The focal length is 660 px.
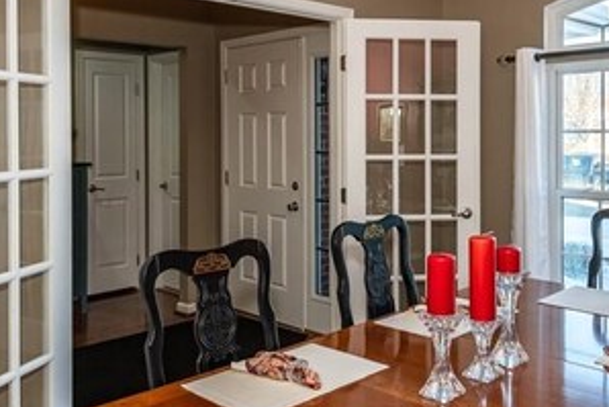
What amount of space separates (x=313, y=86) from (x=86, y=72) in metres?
2.42

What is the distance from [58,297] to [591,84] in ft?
9.45

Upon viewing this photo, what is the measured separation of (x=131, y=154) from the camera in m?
6.29

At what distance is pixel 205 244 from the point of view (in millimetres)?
5421

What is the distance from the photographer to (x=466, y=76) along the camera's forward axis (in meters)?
3.69

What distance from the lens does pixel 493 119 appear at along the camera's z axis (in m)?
4.02

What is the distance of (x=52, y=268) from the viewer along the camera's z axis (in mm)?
2666

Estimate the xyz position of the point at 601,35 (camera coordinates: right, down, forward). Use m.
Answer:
(1.71, -0.97, 3.51)

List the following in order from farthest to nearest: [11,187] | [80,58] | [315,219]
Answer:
[80,58] > [315,219] > [11,187]

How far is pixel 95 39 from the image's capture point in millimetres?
4948

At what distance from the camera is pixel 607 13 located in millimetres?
3470

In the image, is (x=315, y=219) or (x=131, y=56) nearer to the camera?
(x=315, y=219)

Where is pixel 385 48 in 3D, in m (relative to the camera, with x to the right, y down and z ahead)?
(0.47, -0.90, 3.73)

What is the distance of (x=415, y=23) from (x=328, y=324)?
2.07m

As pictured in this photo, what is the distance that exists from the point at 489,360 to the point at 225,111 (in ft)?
12.9

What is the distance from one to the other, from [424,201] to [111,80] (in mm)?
3490

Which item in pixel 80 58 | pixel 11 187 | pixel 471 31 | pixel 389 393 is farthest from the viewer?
pixel 80 58

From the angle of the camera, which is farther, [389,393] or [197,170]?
[197,170]

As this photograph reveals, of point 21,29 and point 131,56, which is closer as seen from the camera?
point 21,29

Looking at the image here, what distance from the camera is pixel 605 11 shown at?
348 centimetres

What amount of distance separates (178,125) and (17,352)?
3395 millimetres

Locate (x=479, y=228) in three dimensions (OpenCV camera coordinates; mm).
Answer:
(1069, 152, 3915)

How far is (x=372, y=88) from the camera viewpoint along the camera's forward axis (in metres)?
3.72
